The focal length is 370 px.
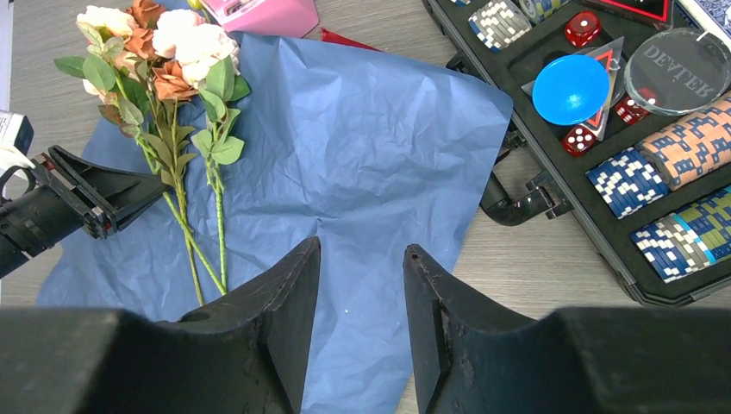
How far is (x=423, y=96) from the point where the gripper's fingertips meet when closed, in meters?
0.190

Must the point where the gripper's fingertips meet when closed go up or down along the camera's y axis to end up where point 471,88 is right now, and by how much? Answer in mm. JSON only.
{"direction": "up", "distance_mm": 105}

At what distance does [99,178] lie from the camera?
0.416m

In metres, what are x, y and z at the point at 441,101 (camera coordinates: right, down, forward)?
(0.058, -0.084, 0.293)

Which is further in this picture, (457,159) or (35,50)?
(35,50)

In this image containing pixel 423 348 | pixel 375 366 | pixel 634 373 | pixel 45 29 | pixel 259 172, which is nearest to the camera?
pixel 634 373

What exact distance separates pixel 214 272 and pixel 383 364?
22.5 cm

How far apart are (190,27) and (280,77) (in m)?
0.160

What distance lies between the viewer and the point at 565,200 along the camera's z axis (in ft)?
0.905

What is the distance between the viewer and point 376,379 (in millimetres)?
369

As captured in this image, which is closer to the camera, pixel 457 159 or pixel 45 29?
pixel 457 159

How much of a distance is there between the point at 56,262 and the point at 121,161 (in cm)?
20.1

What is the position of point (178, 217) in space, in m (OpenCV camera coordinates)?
(-0.232, 0.012, 0.455)

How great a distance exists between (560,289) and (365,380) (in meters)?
0.205

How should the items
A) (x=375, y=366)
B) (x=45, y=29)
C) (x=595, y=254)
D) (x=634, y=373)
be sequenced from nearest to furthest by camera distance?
(x=634, y=373)
(x=595, y=254)
(x=375, y=366)
(x=45, y=29)

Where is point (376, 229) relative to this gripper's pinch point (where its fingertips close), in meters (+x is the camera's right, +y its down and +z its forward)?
(0.012, 0.005, 0.222)

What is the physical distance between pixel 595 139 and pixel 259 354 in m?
0.282

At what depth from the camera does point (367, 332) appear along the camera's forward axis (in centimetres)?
37.4

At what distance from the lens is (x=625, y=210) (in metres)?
0.252

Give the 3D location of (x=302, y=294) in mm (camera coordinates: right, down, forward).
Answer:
(-19, 25, 107)

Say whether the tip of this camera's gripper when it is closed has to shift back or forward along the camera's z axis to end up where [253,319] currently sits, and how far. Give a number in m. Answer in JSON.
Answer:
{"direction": "back", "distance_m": 0.080}

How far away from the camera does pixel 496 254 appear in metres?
0.338

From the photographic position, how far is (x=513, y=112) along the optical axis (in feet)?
0.947

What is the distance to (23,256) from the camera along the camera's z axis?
0.370 metres

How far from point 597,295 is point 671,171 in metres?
0.119

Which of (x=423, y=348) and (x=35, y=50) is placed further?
(x=35, y=50)

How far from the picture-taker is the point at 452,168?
32.5 cm
